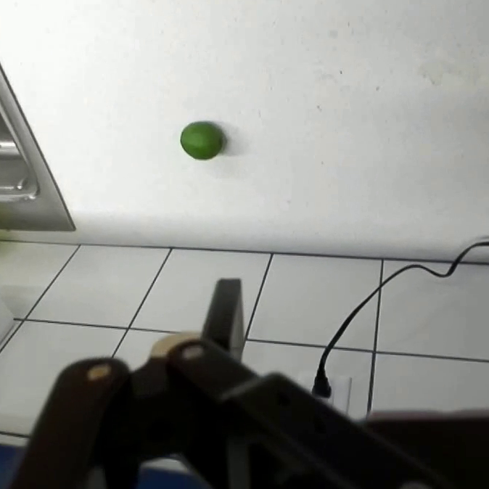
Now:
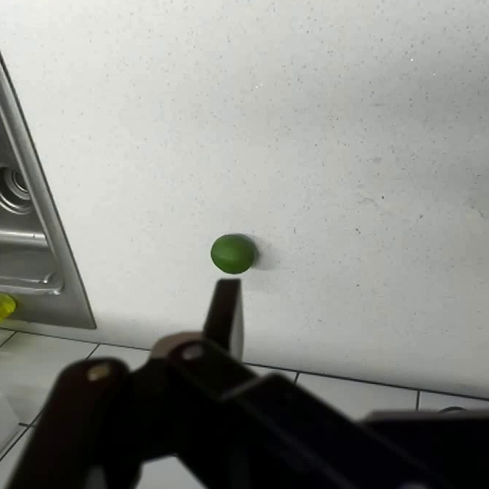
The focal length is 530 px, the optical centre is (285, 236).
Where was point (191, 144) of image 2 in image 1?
[150, 31]
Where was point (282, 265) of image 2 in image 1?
[249, 149]
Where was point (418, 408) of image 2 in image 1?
[382, 273]
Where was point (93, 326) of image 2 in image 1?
[72, 228]
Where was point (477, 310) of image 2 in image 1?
[432, 177]
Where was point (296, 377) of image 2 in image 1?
[269, 261]
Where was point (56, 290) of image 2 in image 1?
[32, 195]
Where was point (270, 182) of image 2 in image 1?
[232, 65]
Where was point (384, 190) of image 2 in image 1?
[342, 64]
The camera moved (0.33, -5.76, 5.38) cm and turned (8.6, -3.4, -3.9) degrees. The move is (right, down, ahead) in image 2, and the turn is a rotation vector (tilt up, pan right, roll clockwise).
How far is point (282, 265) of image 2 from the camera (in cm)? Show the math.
Match in image 1: (249, 149)
Lens distortion: small
Without the rotation = (249, 149) rotated by (-8.6, 3.4, 3.9) degrees = (284, 228)
Shift in y = 228 - 265 = -37 px
Pixels from centre = 228 - 236 = -8 px
Depth = (focal length * move down - pixels from centre * move ahead) / shift = (530 * (-5.76) - (-8) * 5.38) / (-37) = (-3052.8 - (-43.04)) / (-37) = -3009.76 / (-37) = 81.3 cm
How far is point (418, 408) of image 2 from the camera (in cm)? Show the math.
Match in image 1: (382, 273)
Lens distortion: small
Without the rotation = (382, 273) rotated by (-8.6, 3.4, 3.9) degrees = (412, 363)
Shift in y = 363 - 408 = -45 px
Pixels from centre = 363 - 236 = 127 px
Depth = (focal length * move down - pixels from centre * move ahead) / shift = (530 * (-5.76) - 127 * 5.38) / (-45) = (-3052.8 - 683.26) / (-45) = -3736.06 / (-45) = 83.0 cm
